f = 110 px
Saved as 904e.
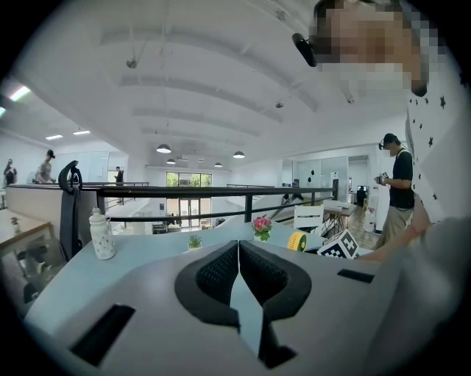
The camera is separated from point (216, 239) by 56 centimeters.
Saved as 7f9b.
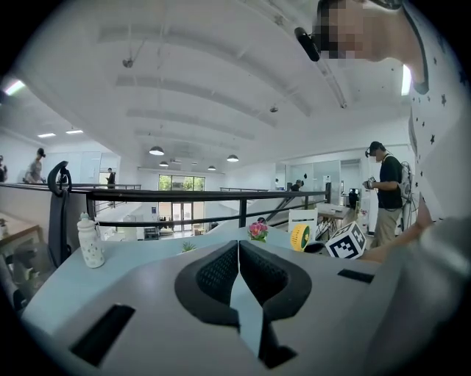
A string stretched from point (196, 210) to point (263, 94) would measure 685 centimeters.
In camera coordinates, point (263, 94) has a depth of 259 centimeters.
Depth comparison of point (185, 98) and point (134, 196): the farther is point (185, 98).
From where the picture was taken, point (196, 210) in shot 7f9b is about 686 centimeters away.
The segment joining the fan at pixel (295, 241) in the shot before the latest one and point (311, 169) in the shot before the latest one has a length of 565 centimeters.
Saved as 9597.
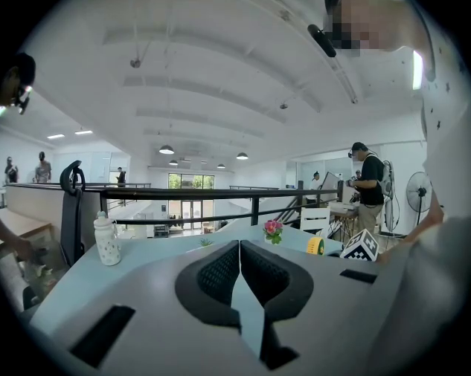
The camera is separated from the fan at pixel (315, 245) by 27 centimeters.
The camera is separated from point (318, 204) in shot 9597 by 165 centimeters.
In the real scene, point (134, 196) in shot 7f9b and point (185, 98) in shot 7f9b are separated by 348 centimeters, point to point.
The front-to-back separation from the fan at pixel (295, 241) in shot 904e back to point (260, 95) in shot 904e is 245 centimeters.
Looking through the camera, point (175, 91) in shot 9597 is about 231 centimeters away.
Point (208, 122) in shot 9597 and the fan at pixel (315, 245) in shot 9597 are 474 centimeters apart.
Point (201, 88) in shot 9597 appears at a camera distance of 241 centimeters.
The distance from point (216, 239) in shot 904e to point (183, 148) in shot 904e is 628 centimeters.
